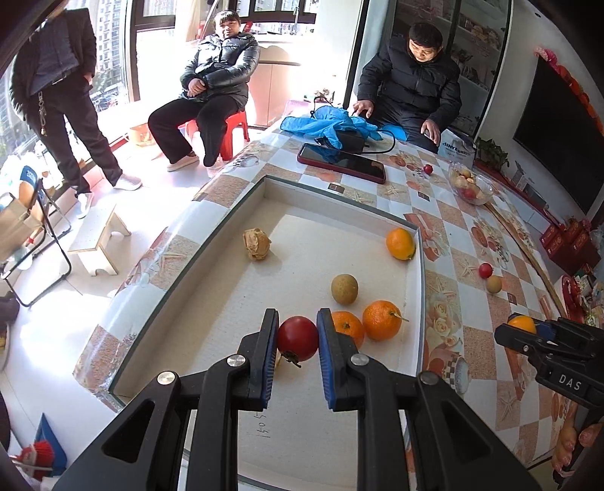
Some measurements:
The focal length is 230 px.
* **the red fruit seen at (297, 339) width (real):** 2 cm
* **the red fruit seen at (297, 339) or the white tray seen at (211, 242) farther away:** the white tray
